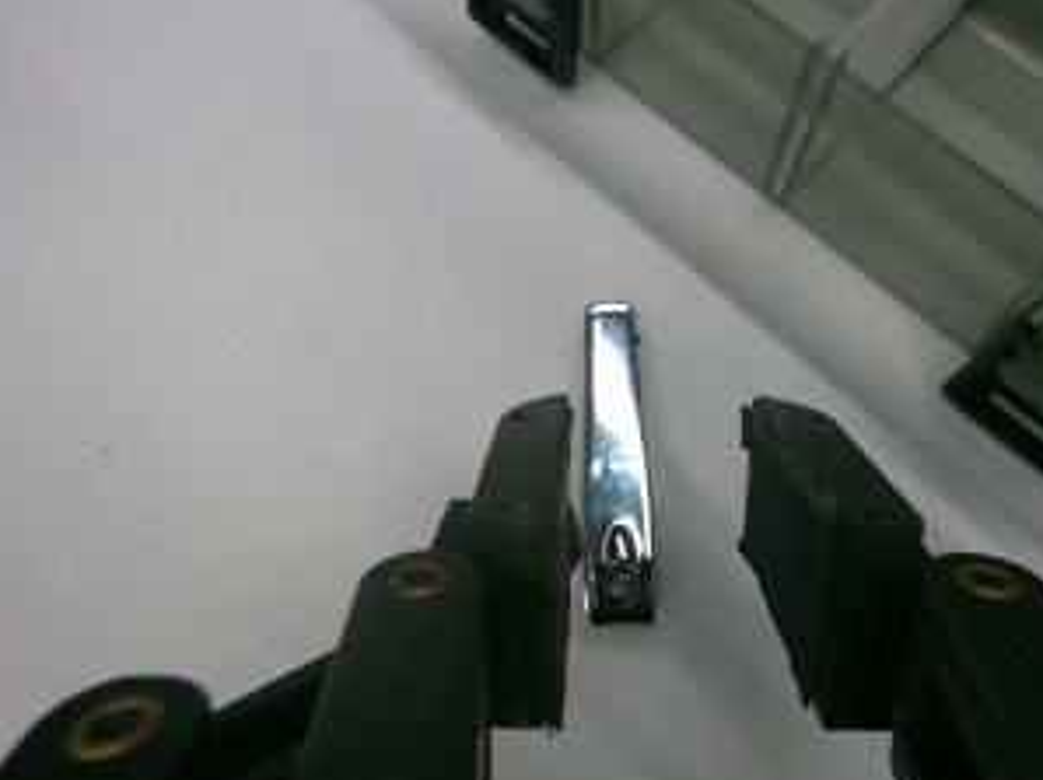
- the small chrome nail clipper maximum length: 56 mm
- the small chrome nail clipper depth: 123 mm
